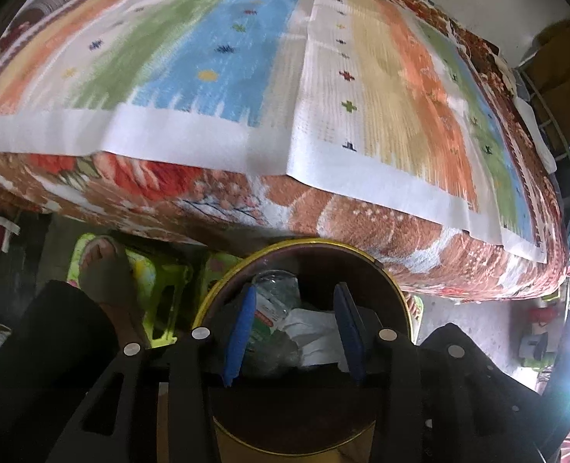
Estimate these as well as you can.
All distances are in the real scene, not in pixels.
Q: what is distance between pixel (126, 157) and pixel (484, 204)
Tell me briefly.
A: Looks like 17.4 inches.
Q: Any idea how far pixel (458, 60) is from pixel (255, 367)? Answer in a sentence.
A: I get 40.0 inches.
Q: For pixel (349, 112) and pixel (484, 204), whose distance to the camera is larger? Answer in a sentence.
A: Pixel (484, 204) is farther.
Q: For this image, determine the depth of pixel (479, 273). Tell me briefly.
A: Roughly 10.8 inches from the viewpoint.
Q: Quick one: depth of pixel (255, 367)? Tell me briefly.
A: Somewhere near 12.9 inches.
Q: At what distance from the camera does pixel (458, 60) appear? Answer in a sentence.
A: The camera is 18.5 inches from pixel (458, 60).
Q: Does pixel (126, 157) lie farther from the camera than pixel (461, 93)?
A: No.
